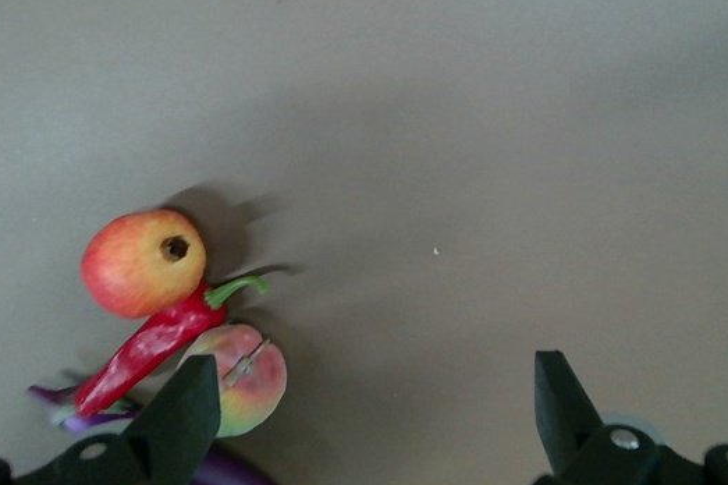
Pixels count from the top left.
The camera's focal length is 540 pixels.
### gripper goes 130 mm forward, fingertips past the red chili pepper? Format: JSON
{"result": false}

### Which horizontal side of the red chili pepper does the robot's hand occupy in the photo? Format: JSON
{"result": "right"}

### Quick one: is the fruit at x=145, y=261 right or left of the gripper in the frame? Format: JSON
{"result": "left"}

